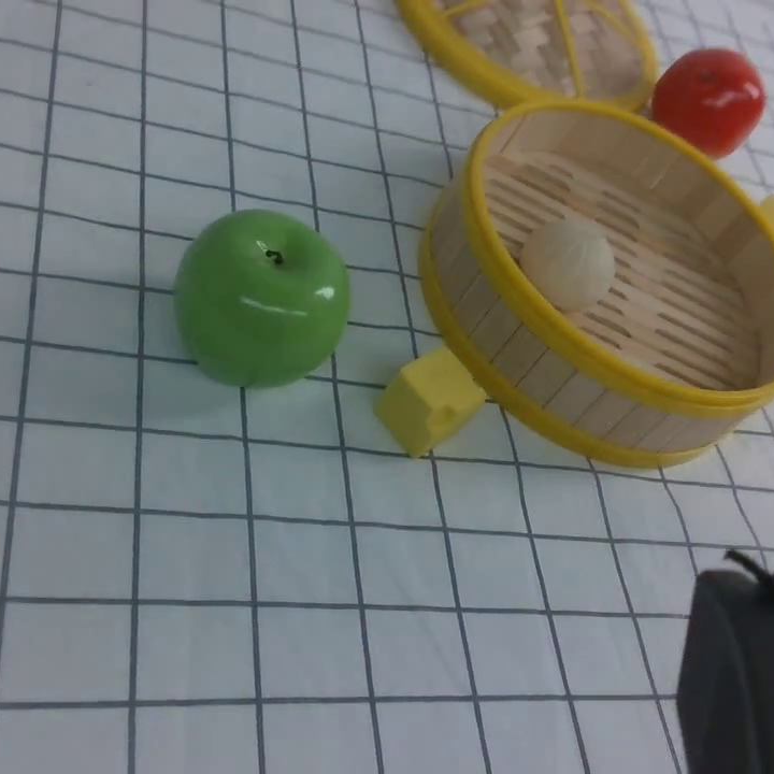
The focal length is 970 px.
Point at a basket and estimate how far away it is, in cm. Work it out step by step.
Location: (633, 377)
Edge pixels: (472, 149), (742, 419)
Size in pixels = sqrt((742 - 472)^2 + (419 - 149)^2) = 382 px
Actual size ≈ 20.2 cm
Depth = focal length * actual size / size in pixels = 970 * 20.2 / 382 = 51.3 cm
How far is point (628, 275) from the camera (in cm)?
58.2
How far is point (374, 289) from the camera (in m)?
0.532
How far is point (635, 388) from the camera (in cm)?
47.3
